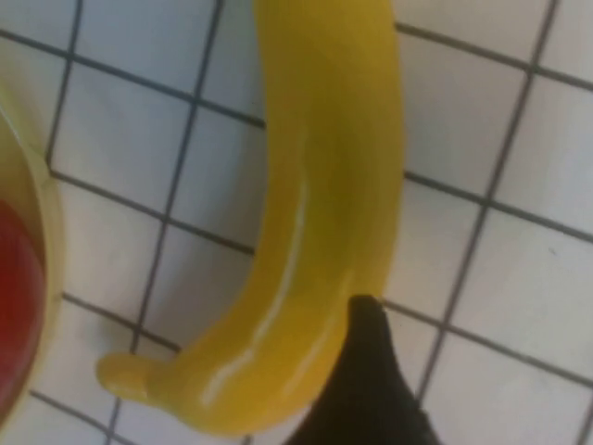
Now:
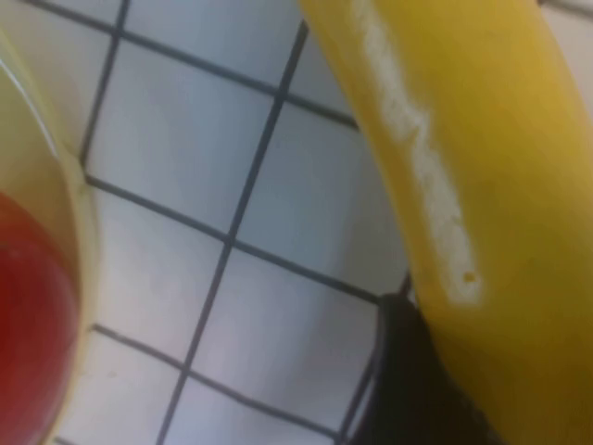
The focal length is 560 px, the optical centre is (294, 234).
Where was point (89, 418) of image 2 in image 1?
[63, 372]
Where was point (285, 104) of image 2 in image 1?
[199, 107]
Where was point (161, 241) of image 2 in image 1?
[112, 222]
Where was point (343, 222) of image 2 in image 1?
[251, 200]
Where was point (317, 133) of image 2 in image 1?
[226, 130]
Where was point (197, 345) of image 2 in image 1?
[145, 306]
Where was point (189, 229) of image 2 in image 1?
[134, 211]
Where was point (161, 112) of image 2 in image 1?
[106, 118]
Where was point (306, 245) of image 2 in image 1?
[224, 220]
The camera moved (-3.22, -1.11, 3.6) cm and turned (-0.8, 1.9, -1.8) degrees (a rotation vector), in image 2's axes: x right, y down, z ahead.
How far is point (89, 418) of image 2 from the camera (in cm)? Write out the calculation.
Same point in image 1: (63, 372)
Lens distortion: small
Without the rotation = (63, 372) rotated by (0.8, -1.9, 1.8) degrees = (38, 358)
Parallax in y = 358 − 418 = -60 px
Pixels from centre = 358 − 234 = 124 px
Depth = (focal length × move down − pixels from centre × move ahead) ÷ parallax = (560 × (-1.11) − 124 × 3.6) ÷ (-60) = (-621.6 − 446.4) ÷ (-60) = -1068 ÷ (-60) = 17.8 cm
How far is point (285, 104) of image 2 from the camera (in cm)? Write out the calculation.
Same point in image 1: (199, 107)
Lens distortion: small
Without the rotation = (199, 107) rotated by (0.8, -1.9, 1.8) degrees = (184, 95)
Parallax in x = 184 − 285 = -101 px
Pixels from centre = 184 − 294 = -110 px
Depth = (focal length × move right − pixels from centre × move ahead) ÷ parallax = (560 × (-3.22) − (-110) × 3.6) ÷ (-101) = (-1803.2 − (-396)) ÷ (-101) = -1407.2 ÷ (-101) = 13.9 cm
